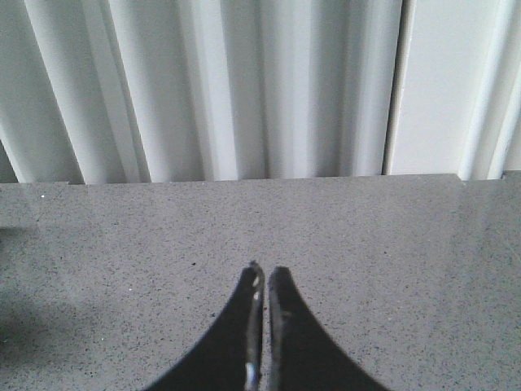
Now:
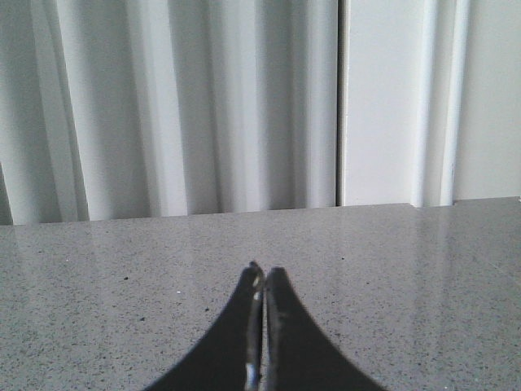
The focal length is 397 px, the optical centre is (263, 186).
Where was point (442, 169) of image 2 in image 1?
[497, 143]
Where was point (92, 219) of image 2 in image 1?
[153, 180]
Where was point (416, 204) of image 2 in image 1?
[463, 177]
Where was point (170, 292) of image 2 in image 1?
[231, 284]
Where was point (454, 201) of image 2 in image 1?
[503, 173]
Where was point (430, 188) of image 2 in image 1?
[480, 161]
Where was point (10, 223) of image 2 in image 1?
[81, 182]
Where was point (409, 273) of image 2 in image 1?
[444, 276]
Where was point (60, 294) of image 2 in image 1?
[141, 278]
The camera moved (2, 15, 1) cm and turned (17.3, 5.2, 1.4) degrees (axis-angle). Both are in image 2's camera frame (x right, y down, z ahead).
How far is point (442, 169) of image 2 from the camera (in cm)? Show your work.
Match in image 1: (497, 143)
Lens distortion: small
Corrected for the turn = (497, 143) rotated by (-17.3, -5.2, -1.4) degrees = (453, 258)
Parallax in y = 258 - 169 = 89 px
Pixels from centre = 258 - 186 = 72 px
Depth = (focal length · move down - pixels from centre · move ahead) / parallax = (397 · 15 - 72 · 1) / 89 = (5955 - 72) / 89 = 5883 / 89 = 66.1 cm
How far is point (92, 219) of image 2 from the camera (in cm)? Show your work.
Match in image 1: (153, 180)
Lens distortion: small
Corrected for the turn = (153, 180) rotated by (-17.3, -5.2, -1.4) degrees = (108, 308)
Parallax in y = 308 - 219 = 89 px
Pixels from centre = 308 - 186 = 122 px
Depth = (focal length · move down - pixels from centre · move ahead) / parallax = (397 · 15 - 122 · 1) / 89 = (5955 - 122) / 89 = 5833 / 89 = 65.5 cm
